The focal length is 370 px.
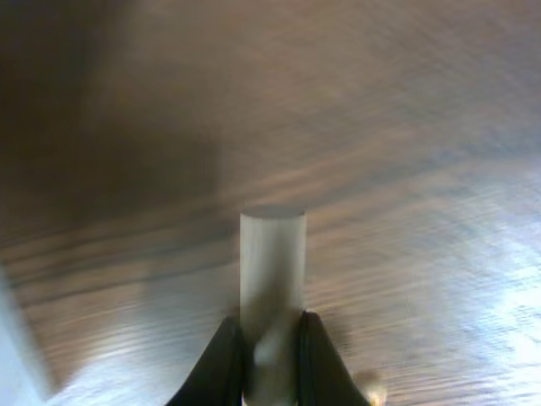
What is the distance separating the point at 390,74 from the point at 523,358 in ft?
0.35

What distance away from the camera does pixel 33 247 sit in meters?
0.15

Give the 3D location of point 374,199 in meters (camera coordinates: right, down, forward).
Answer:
(0.036, -0.001, 0.127)

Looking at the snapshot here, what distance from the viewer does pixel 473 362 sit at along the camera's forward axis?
132mm

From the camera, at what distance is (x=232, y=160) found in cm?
13.1

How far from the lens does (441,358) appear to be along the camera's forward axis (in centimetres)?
13.4

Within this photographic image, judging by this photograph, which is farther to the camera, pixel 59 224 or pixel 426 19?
pixel 59 224

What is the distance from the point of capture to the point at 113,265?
0.482 feet

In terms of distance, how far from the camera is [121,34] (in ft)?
0.42

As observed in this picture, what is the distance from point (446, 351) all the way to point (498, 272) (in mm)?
34

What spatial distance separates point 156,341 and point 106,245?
45 mm

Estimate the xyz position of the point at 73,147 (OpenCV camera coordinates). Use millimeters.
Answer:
(-77, -22, 140)

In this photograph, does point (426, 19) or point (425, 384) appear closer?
point (426, 19)

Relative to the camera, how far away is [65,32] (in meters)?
0.13

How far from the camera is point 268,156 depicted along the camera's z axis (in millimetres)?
129

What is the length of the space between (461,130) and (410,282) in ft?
0.18

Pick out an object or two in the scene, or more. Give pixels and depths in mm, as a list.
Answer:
- pale cylinder [272, 265]: 85 mm

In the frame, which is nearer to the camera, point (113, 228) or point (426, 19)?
point (426, 19)
